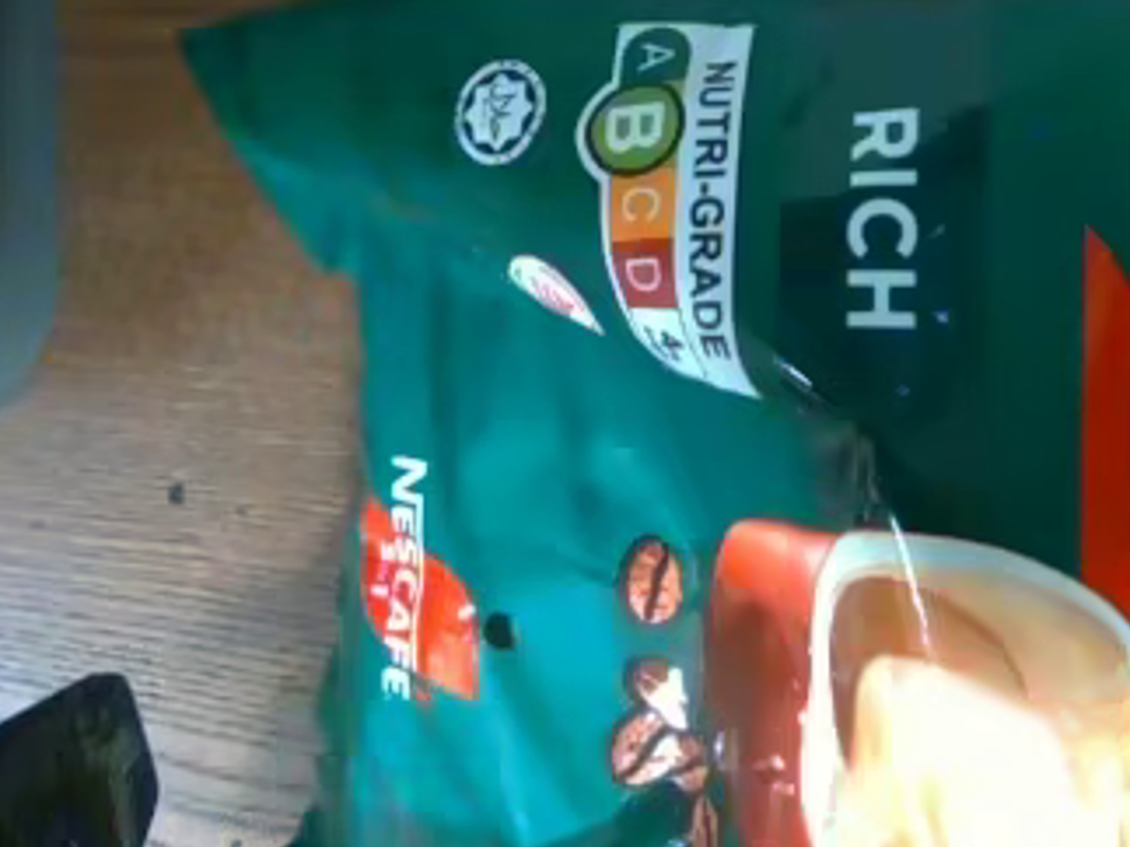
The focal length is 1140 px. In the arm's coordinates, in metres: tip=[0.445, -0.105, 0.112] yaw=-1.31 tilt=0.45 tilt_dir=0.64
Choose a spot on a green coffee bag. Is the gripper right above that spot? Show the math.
Green coffee bag: at (1005, 572)
Where the gripper would land: (775, 606)
Error right in the image ≈ 0.025 m
Error up in the image ≈ 0.010 m
Image right, in the arm's axes = (cos(yaw), sin(yaw)) = (cos(-1.31), sin(-1.31)) = (0.258, -0.966)
Image up, in the arm's axes = (-sin(yaw), cos(yaw)) = (0.966, 0.258)
Move = error right * image right + error up * image up = 0.025 * (0.258, -0.966) + 0.010 * (0.966, 0.258) = (0.016, -0.022) m
New position = tip + move = (0.445, -0.105) + (0.016, -0.022) = (0.461, -0.127) m
Length of the move = sqrt(0.016^2 + (-0.022)^2) = 0.027 m
Lined up (within 0.02 m)? 0.027 >= 0.02, so no
